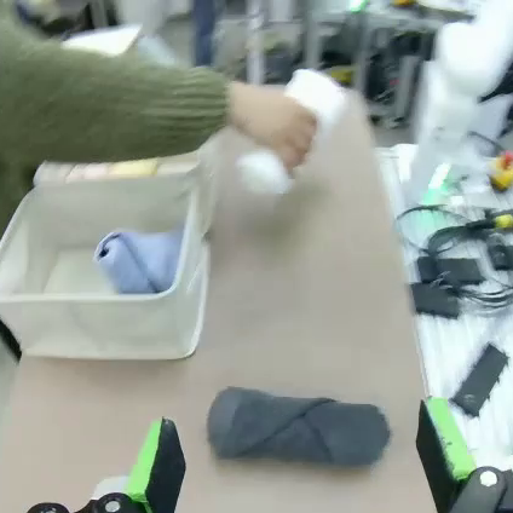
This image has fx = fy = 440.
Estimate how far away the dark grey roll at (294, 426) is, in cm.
50.4
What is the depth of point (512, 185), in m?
1.011
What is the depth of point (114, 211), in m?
0.666
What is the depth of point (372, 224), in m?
0.746
